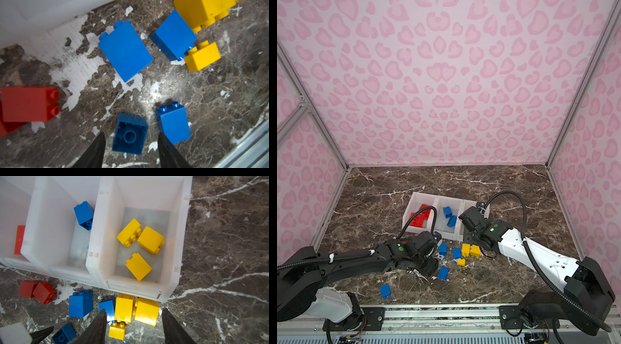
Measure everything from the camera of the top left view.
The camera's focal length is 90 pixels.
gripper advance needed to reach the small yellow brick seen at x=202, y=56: 4.6 cm
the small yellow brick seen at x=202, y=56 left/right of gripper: Right
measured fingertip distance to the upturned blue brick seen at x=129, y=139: 0.9 cm
